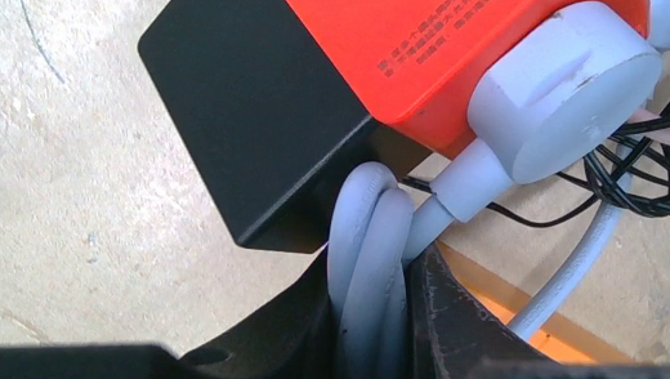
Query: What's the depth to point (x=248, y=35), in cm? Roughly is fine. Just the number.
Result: 12
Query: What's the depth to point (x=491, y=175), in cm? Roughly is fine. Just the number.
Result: 10
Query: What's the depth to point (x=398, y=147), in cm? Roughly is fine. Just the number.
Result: 12
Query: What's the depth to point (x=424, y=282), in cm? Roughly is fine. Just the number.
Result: 11
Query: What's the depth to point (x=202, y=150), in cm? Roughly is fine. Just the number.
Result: 13
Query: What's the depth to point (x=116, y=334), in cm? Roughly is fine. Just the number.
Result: 22
